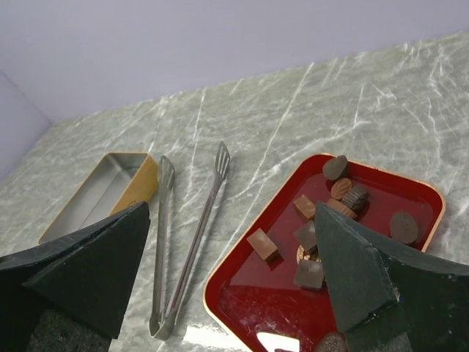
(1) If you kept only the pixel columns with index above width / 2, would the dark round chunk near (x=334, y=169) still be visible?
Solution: Yes
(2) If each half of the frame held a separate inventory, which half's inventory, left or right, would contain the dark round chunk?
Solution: Right
